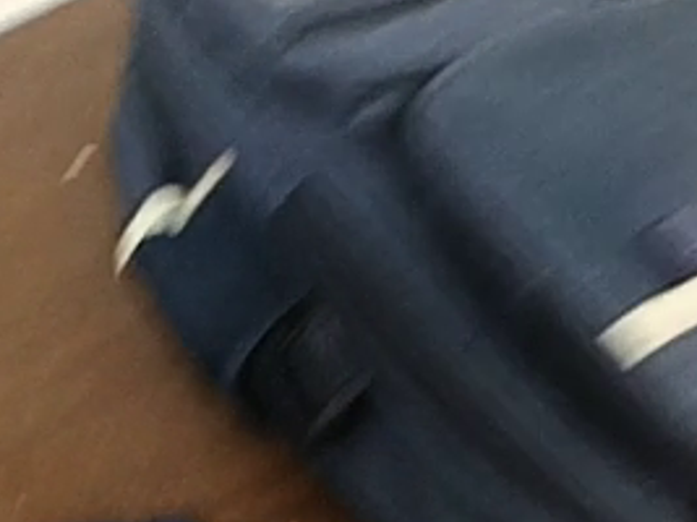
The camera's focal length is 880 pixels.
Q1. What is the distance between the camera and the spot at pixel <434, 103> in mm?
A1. 217 millimeters

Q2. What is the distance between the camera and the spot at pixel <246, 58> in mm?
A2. 259 millimeters

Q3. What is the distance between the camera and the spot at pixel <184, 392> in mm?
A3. 347 millimeters

